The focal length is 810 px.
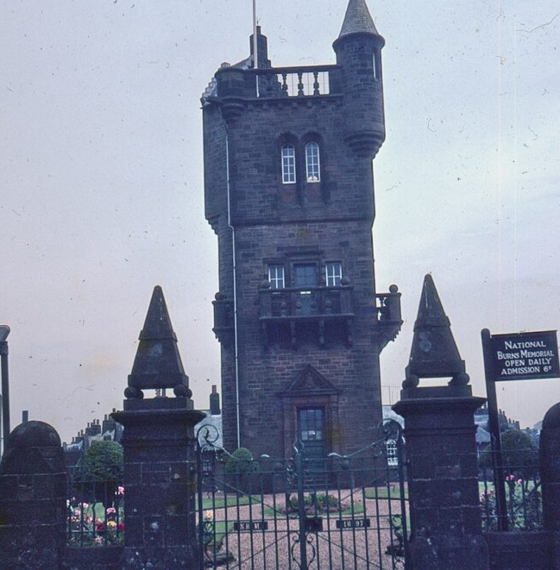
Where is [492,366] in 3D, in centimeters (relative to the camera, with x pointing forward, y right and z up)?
(981, 257, -98)

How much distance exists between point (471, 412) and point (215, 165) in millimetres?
21795

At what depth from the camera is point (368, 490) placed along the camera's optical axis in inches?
919

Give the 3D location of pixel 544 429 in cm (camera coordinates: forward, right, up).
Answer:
(889, 290, -159)

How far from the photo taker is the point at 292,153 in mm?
28812

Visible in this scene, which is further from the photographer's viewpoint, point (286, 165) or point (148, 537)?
point (286, 165)

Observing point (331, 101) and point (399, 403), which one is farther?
point (331, 101)

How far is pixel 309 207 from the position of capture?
28.3 meters

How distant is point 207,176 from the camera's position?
30.0m

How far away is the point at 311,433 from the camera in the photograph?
27.4 meters

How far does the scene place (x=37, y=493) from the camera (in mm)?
8476

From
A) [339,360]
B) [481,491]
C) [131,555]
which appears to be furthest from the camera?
[339,360]

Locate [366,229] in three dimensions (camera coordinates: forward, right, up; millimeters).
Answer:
(28228, 3019, 1934)

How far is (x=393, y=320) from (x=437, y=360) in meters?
19.1

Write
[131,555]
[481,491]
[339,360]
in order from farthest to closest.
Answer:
[339,360] > [481,491] > [131,555]

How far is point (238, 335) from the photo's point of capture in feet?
90.7

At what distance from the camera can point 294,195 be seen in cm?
2839

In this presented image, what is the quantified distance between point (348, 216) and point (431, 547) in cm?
2026

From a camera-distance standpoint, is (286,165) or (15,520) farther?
(286,165)

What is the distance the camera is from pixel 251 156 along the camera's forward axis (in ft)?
93.5

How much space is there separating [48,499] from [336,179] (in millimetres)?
21171

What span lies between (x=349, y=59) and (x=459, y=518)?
73.9 ft

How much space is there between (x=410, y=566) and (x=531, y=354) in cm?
291
